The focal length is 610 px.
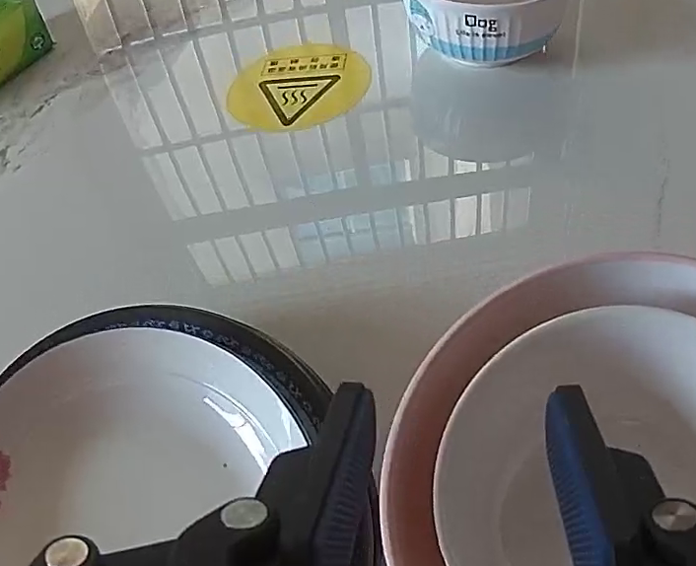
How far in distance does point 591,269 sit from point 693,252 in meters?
0.13

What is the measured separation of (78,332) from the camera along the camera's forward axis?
249 mm

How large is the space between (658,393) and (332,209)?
0.643ft

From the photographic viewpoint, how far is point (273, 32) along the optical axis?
439mm

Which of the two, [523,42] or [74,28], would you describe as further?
[74,28]

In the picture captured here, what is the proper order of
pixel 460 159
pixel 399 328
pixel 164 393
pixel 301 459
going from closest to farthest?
pixel 301 459, pixel 164 393, pixel 399 328, pixel 460 159

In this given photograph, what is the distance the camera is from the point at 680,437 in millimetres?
171

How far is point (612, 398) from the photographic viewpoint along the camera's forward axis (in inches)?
6.92

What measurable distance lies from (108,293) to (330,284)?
12.3 centimetres

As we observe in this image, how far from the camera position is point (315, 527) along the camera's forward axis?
8.2 centimetres

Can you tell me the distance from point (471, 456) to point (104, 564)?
10.9 cm

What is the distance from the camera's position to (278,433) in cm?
21.5

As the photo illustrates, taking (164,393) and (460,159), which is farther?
(460,159)

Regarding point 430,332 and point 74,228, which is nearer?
point 430,332

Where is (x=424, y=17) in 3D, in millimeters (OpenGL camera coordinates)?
(43, 161, -341)

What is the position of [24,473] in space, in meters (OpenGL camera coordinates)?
(-0.145, -0.084, -0.231)

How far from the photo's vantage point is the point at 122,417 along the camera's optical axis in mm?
245

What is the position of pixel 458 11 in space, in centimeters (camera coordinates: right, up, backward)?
(6.0, 15.6, -31.8)

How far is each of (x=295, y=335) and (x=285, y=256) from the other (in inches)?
1.86

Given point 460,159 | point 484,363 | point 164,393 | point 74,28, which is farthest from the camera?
point 74,28

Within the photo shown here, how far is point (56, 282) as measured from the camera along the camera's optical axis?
32.2 centimetres

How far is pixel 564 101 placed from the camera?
0.35m

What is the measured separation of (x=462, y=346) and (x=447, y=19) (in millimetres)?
235
